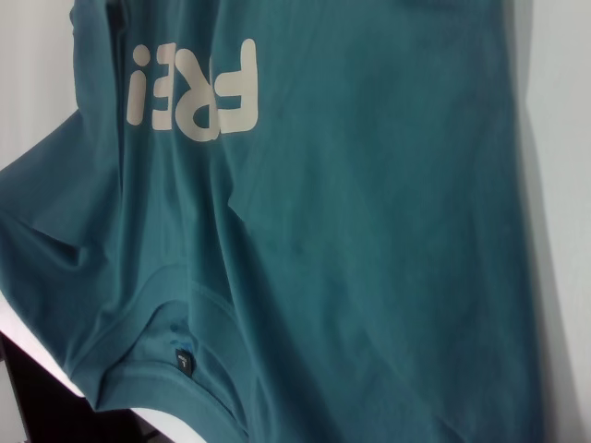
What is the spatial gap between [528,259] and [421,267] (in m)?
0.039

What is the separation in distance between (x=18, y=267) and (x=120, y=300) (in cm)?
9.0

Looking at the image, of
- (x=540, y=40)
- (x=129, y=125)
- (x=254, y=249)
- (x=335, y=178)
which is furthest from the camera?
(x=129, y=125)

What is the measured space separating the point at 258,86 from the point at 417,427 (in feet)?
0.585

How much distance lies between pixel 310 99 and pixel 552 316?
13.7cm

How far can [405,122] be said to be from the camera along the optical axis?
8.45 inches

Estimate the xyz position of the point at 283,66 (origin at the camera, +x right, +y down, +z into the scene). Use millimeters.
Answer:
(-9, -76, 272)

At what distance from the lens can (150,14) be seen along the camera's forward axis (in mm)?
369

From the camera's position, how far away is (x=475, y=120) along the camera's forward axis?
0.196 metres

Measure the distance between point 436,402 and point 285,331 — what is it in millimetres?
89

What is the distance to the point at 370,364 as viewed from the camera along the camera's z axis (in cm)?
23.9

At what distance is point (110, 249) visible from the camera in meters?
0.411

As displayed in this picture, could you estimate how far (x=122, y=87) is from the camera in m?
0.376

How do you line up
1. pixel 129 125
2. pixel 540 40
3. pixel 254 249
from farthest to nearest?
1. pixel 129 125
2. pixel 254 249
3. pixel 540 40

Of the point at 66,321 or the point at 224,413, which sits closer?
the point at 224,413

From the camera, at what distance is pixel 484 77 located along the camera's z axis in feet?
0.634

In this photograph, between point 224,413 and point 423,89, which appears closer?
point 423,89

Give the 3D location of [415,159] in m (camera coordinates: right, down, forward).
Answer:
(0.043, -0.024, 0.212)

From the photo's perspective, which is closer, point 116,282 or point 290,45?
point 290,45

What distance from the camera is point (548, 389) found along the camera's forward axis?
0.188m

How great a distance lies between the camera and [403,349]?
8.67 inches

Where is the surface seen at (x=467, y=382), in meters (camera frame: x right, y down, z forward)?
(0.060, 0.057, 0.201)

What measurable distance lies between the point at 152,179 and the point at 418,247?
21.7 cm
